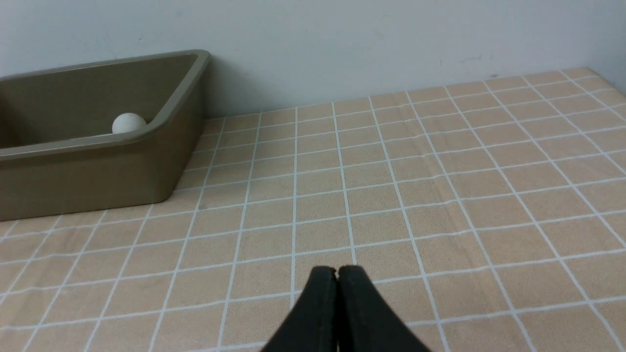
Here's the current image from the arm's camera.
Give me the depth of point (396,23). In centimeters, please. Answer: 52.3 centimeters
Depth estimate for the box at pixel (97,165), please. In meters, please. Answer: 0.393 meters
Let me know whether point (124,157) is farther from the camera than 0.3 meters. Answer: yes
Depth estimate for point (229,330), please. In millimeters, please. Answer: 299 millimeters
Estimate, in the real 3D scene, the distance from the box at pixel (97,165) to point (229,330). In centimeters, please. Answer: 20.1 centimeters
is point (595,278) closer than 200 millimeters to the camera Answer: no
